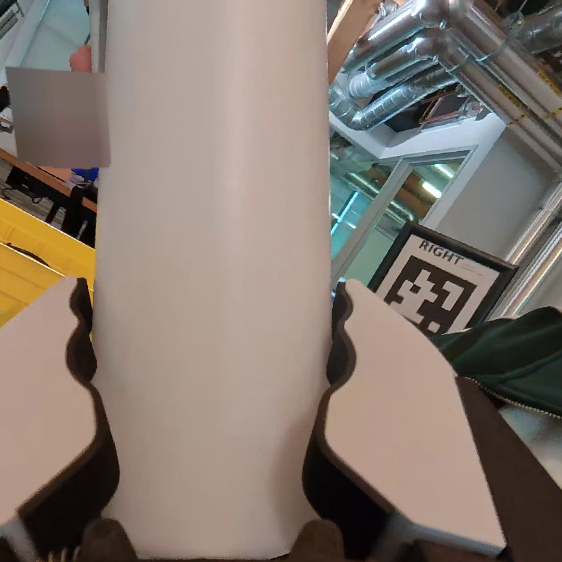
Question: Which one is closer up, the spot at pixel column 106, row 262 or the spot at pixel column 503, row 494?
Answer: the spot at pixel column 503, row 494

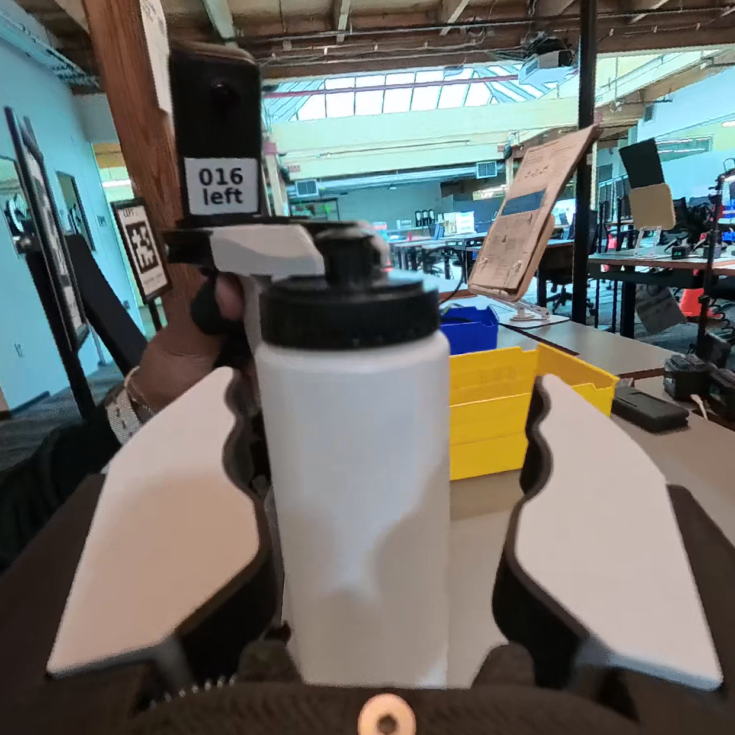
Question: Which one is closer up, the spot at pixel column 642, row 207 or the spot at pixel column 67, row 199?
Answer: the spot at pixel column 642, row 207

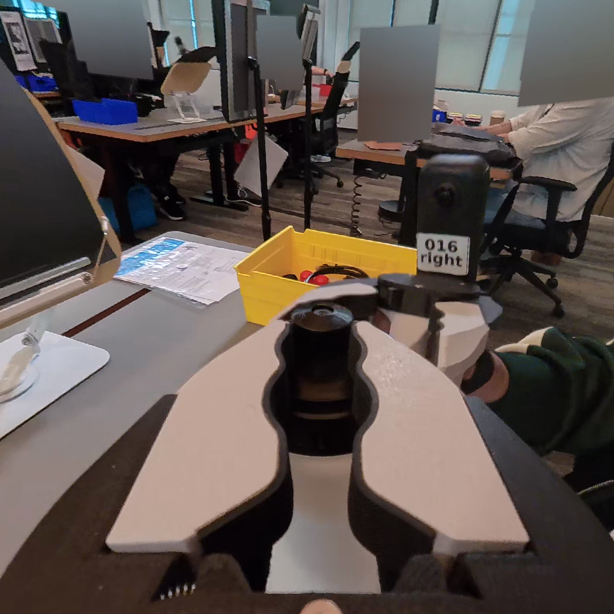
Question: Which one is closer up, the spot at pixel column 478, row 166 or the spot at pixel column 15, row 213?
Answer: the spot at pixel column 478, row 166

